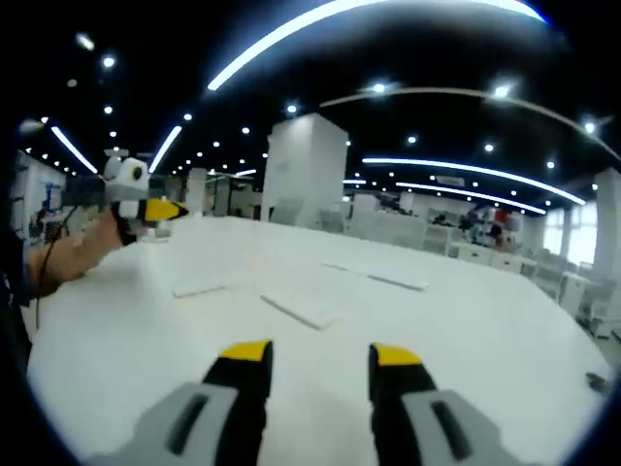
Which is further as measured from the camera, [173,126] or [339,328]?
[173,126]

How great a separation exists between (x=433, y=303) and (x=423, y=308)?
36 mm

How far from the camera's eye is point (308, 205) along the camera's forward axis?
10.404 ft

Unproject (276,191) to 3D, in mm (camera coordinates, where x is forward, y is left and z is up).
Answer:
(3494, 733, 1005)

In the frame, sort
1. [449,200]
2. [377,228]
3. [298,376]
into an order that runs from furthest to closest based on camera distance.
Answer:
[449,200] → [377,228] → [298,376]

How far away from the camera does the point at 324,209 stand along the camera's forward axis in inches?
114.50

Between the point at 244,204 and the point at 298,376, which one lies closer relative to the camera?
the point at 298,376

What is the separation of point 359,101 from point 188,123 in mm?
3492

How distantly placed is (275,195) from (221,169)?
3.296m

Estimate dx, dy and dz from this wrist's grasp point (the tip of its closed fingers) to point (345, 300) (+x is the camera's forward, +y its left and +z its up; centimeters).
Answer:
(17.1, -3.2, -2.4)

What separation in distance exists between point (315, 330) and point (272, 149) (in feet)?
13.079

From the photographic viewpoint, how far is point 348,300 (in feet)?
0.984

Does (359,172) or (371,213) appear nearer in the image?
(371,213)

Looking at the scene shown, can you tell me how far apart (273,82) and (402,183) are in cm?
464.8

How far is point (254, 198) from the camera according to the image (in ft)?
17.124

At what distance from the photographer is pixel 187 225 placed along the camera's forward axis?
3.174ft

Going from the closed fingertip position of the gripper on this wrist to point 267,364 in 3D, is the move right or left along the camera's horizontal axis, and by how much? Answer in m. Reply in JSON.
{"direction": "left", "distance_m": 0.036}

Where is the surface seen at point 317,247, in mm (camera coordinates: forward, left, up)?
(745, -2, 4)

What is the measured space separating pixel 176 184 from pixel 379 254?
22.543ft

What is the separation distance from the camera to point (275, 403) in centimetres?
10.7

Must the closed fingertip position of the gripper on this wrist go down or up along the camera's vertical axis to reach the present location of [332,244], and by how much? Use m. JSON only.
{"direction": "up", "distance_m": 0.071}

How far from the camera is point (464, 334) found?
197 mm

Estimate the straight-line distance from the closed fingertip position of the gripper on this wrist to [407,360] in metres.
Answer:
0.058

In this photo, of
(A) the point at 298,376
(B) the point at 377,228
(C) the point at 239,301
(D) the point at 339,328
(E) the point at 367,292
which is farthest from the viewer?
(B) the point at 377,228

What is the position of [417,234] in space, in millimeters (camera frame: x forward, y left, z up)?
(983, -530, 72)

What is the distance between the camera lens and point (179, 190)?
5305 mm

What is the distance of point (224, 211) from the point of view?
17.821ft
